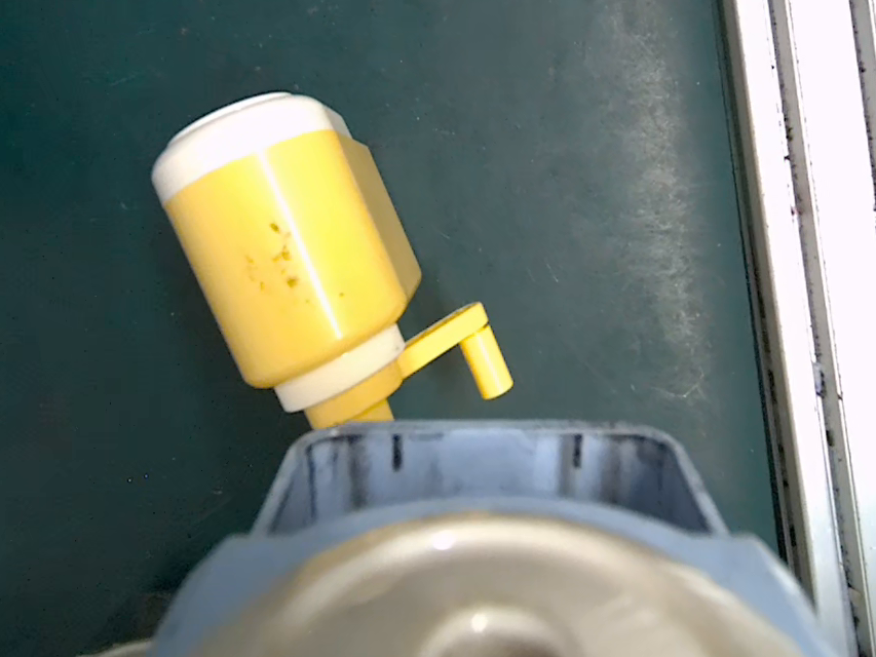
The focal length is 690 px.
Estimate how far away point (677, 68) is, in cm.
24.8
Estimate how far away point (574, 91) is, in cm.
24.7
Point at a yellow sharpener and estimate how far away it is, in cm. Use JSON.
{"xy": [269, 184], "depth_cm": 16.3}
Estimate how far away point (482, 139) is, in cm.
24.7
